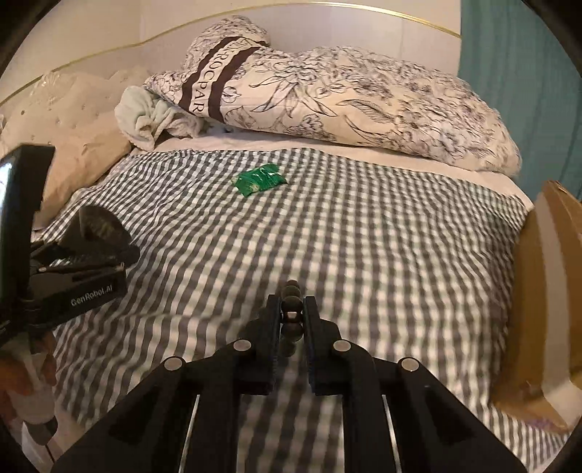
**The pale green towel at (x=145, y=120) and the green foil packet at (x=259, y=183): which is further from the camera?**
The pale green towel.

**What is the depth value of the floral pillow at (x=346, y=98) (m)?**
~0.396 m.

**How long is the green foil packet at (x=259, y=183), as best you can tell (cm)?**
~7.3 cm.

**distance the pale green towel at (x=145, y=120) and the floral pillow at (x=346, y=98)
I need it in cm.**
~55.8 cm.

